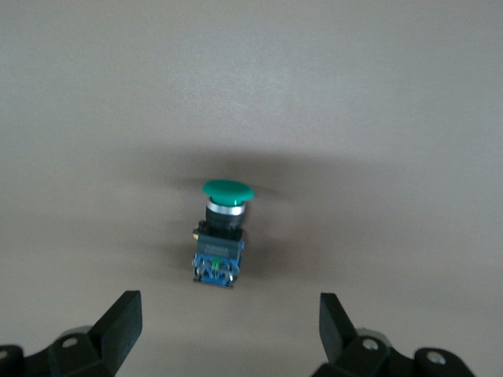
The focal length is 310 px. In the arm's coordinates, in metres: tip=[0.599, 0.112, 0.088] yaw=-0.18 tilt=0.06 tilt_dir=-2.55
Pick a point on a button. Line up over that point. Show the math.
Button: pixel (222, 236)
Going straight down, the gripper lands at: (242, 252)
Error right in the image ≈ -0.015 m
Error up in the image ≈ 0.014 m
Image right, in the arm's axes = (cos(yaw), sin(yaw)) = (cos(-0.18), sin(-0.18)) = (0.984, -0.179)
Image up, in the arm's axes = (-sin(yaw), cos(yaw)) = (0.179, 0.984)
Move = error right × image right + error up × image up = -0.015 × (0.984, -0.179) + 0.014 × (0.179, 0.984) = (-0.012, 0.016) m
Goal = tip + move = (0.599, 0.112) + (-0.012, 0.016) = (0.587, 0.128) m
Length of the move = √((-0.012)² + 0.016²) = 0.02000 m
Lined up before the move (within 0.02 m)? 0.02000 ≥ 0.02, so no
